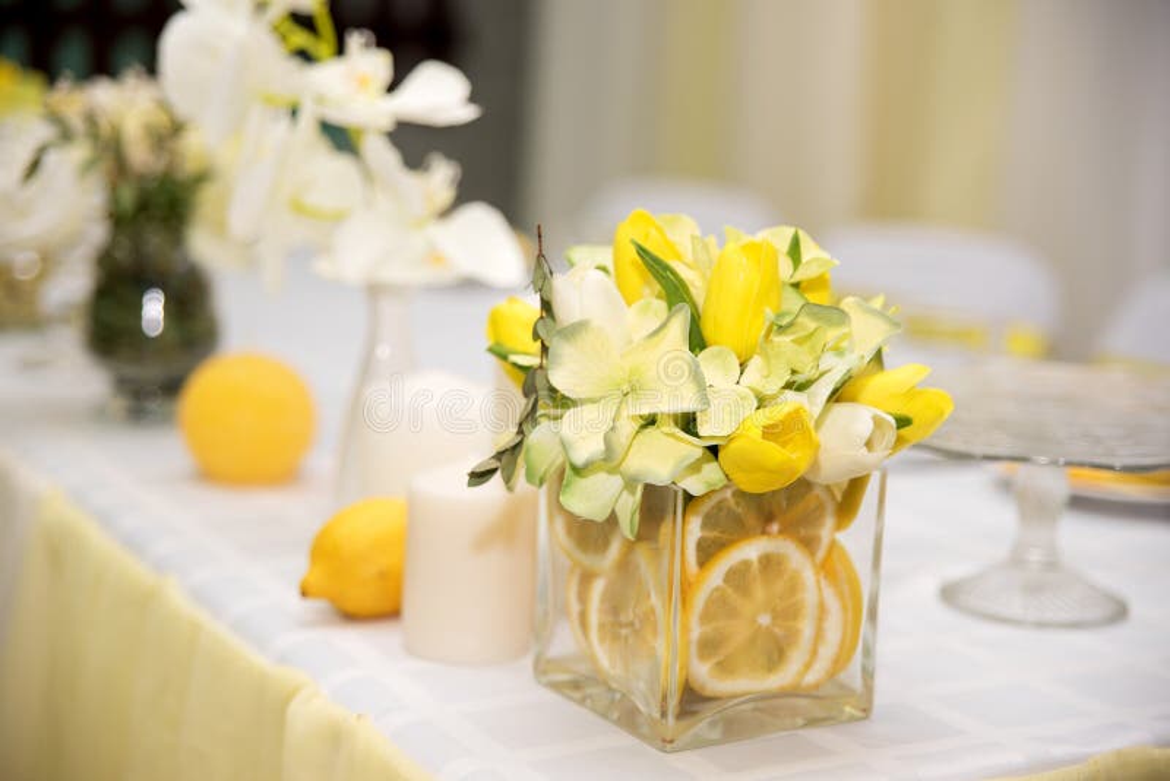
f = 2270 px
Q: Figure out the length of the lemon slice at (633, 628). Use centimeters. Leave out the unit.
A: 6.0
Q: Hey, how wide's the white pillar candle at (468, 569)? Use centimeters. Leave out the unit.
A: 5.2
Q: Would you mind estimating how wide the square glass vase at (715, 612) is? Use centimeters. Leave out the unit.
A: 9.0
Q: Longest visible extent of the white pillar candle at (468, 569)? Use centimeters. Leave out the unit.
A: 8.1
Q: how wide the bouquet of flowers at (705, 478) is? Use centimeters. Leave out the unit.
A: 16.7
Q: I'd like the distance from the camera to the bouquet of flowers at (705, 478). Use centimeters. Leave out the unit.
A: 80.2
